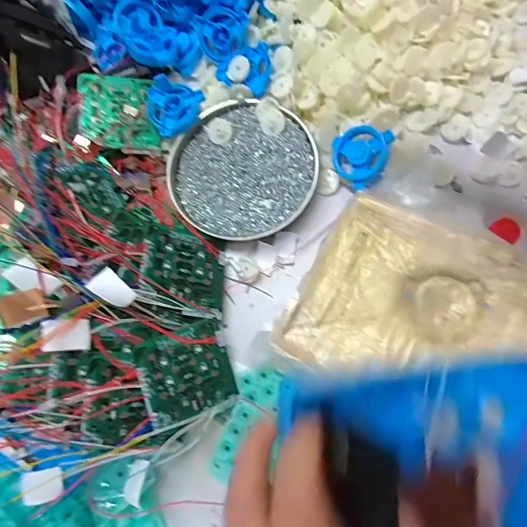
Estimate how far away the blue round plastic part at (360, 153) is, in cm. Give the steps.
Edges: (363, 124), (363, 189)
True span ~ 5.9 cm
Span in the image = 189 - 124 = 65 px
Focal length ~ 410 px
Depth = focal length * true span / span in the image = 410 * 5.9 / 65 = 37.2 cm
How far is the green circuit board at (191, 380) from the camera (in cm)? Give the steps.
Edges: (141, 388), (229, 358)
True span ~ 7.3 cm
Span in the image = sqrt((229 - 141)**2 + (388 - 358)**2) = 93 px
Depth = focal length * true span / span in the image = 410 * 7.3 / 93 = 32.2 cm
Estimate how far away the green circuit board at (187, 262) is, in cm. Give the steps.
Edges: (146, 248), (223, 283)
True span ~ 7.2 cm
Span in the image = sqrt((223 - 146)**2 + (283 - 248)**2) = 85 px
Depth = focal length * true span / span in the image = 410 * 7.2 / 85 = 34.7 cm
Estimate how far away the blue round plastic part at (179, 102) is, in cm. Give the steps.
Edges: (185, 85), (162, 137)
True span ~ 5.4 cm
Span in the image = sqrt((185 - 162)**2 + (137 - 85)**2) = 57 px
Depth = focal length * true span / span in the image = 410 * 5.4 / 57 = 38.8 cm
